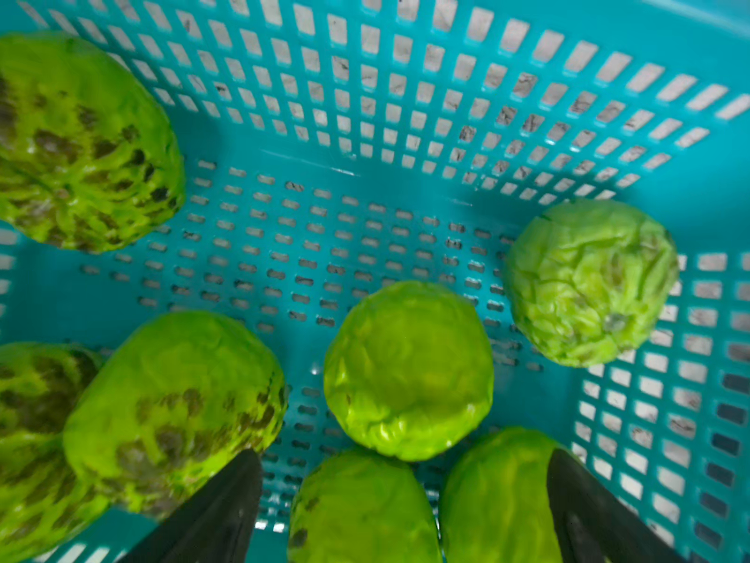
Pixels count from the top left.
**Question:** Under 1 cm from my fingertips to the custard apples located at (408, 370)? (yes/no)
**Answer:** no

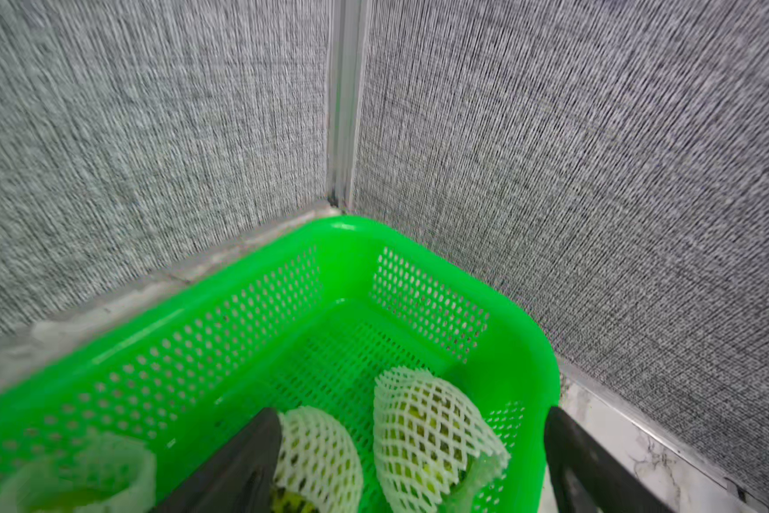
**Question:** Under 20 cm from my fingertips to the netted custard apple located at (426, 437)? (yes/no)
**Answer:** yes

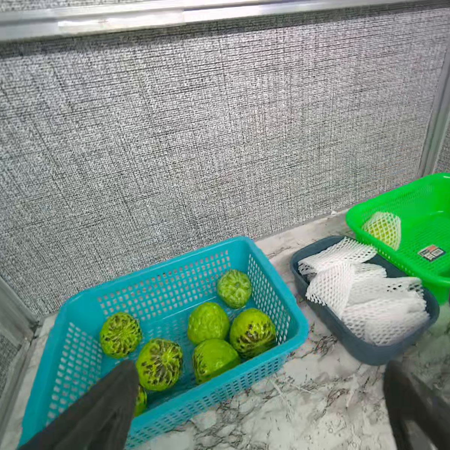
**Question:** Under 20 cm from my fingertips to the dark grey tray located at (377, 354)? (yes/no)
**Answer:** no

